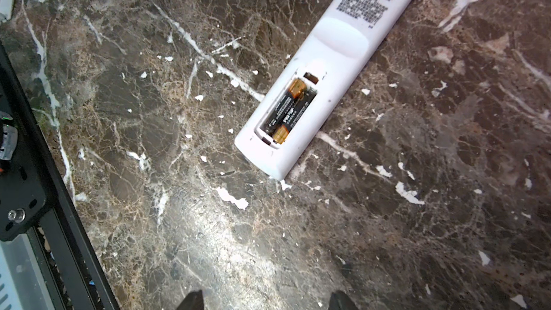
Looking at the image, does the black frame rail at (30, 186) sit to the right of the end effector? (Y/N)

N

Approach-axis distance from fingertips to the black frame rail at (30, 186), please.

0.152 m

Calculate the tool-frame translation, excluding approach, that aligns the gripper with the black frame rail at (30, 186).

left: 0.238 m / down: 0.037 m

